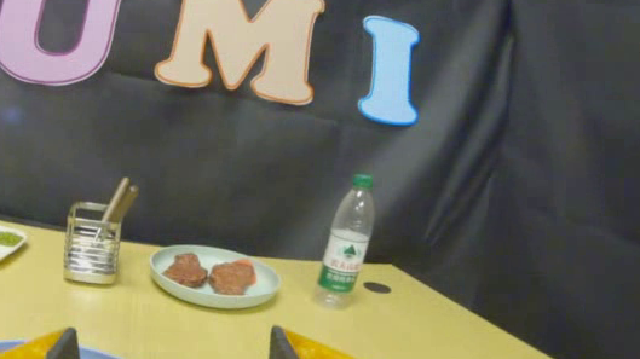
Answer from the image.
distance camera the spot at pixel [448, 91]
approximately 1.088 m
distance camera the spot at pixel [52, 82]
approximately 0.668 m
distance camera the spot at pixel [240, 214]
approximately 0.883 m
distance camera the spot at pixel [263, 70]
approximately 0.869 m
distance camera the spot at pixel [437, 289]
approximately 1.131 m
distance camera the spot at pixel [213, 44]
approximately 0.811 m
